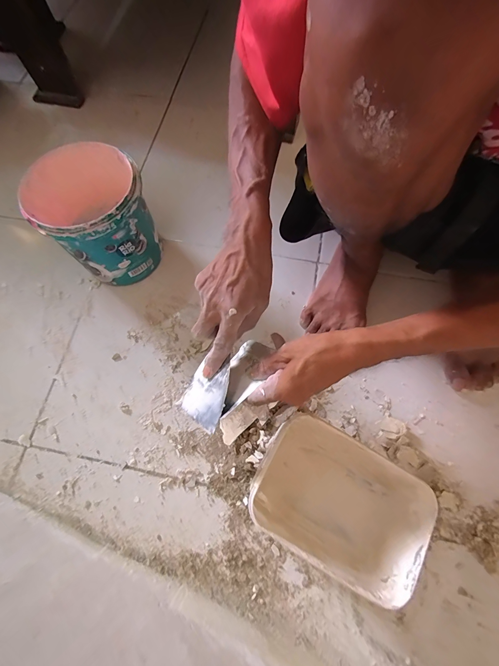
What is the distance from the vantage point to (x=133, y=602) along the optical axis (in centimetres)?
31.8

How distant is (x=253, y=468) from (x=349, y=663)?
0.25 meters

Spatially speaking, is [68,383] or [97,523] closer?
[97,523]

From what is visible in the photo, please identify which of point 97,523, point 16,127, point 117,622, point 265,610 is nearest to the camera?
point 117,622

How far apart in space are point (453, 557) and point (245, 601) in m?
0.28

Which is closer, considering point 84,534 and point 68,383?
point 84,534

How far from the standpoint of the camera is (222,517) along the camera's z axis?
40.8 centimetres

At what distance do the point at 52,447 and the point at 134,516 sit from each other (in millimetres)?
166

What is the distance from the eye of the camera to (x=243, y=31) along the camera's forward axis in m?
0.29

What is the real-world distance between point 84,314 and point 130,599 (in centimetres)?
41.5

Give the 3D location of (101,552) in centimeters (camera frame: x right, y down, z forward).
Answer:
(-19.3, 28.6, 37.9)

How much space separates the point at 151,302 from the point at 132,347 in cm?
8.5

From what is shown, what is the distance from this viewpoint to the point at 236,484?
1.346 ft

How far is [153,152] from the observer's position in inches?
25.48

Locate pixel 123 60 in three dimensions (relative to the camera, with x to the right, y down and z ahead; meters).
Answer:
(-0.346, -0.752, 0.803)

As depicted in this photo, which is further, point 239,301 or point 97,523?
point 97,523

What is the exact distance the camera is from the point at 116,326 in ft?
1.67

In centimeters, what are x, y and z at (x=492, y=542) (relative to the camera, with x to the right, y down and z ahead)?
(32.1, 27.7, 38.6)

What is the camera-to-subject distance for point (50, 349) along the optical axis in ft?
1.63

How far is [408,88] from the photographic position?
0.11 meters

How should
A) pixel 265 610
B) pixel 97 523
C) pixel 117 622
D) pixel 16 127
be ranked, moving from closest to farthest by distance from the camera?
pixel 117 622 → pixel 265 610 → pixel 97 523 → pixel 16 127

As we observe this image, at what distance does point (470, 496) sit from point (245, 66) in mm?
603

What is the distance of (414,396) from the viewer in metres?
0.46
